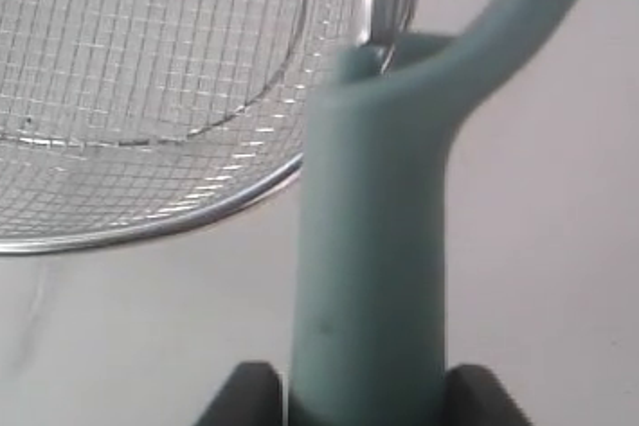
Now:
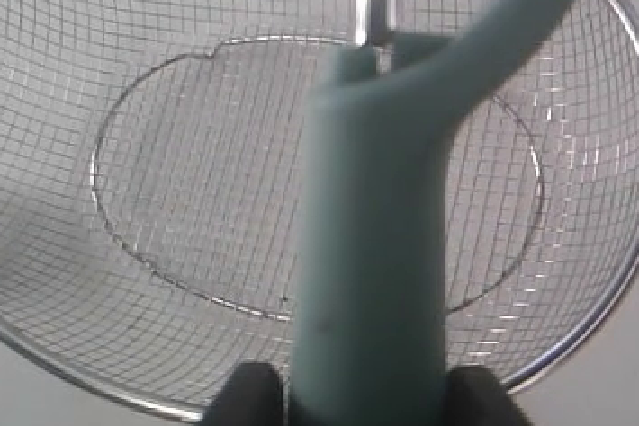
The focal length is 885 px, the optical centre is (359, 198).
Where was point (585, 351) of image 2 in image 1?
hidden
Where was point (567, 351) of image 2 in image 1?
hidden
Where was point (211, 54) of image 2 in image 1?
out of view
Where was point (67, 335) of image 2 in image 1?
out of view
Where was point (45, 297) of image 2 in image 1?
out of view
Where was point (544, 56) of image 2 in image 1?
out of view
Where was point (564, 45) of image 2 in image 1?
out of view
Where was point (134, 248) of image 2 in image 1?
out of view
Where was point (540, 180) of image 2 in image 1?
out of view
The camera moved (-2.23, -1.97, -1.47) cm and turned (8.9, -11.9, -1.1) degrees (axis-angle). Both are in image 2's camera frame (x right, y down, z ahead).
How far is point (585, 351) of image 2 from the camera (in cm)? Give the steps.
Match in image 1: hidden, so can't triangulate
Estimated depth ≈ 33.3 cm
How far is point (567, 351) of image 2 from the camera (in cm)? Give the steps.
Match in image 1: hidden, so can't triangulate
Estimated depth ≈ 27.0 cm
